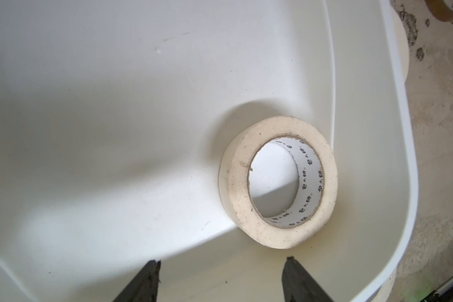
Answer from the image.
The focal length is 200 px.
**Question:** how far left-right is the storage box at pixel (99, 111) relative to the hand
Use mm. No need to be exact.
**Answer:** 111 millimetres left.

**Question:** Would the storage box at pixel (99, 111) remain out ahead of the end effector after it moves 70 millimetres forward?
**Answer:** Yes.

